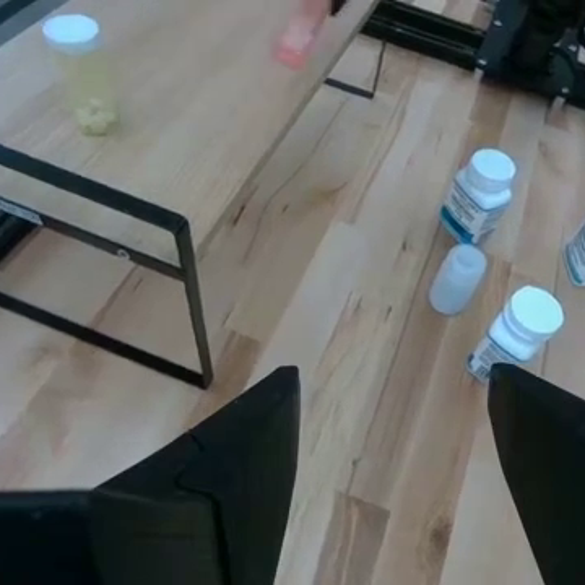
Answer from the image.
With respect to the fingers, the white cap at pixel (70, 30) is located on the left.
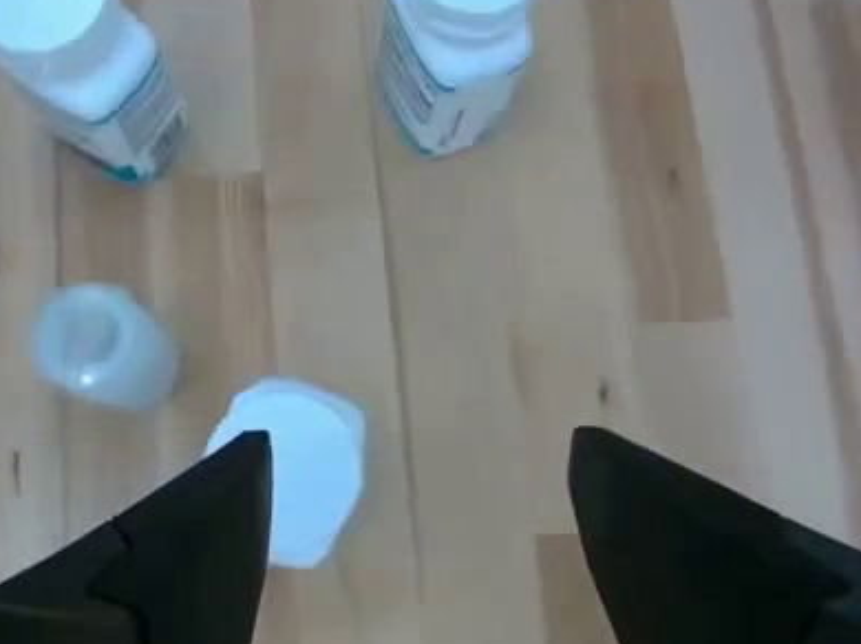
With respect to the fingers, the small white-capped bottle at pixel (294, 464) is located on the left.
